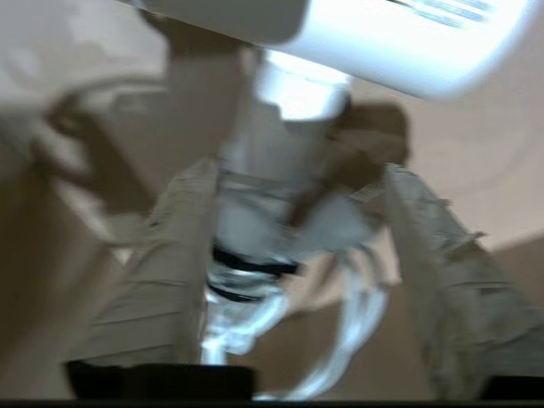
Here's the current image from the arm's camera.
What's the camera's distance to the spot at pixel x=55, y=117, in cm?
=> 19.8 cm
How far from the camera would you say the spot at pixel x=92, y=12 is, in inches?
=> 6.7 in
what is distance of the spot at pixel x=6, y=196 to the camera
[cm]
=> 19.5 cm
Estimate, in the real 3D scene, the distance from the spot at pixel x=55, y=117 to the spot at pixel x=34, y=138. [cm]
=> 1.8 cm
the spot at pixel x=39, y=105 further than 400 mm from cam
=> no
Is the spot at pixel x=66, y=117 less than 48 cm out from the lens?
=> yes
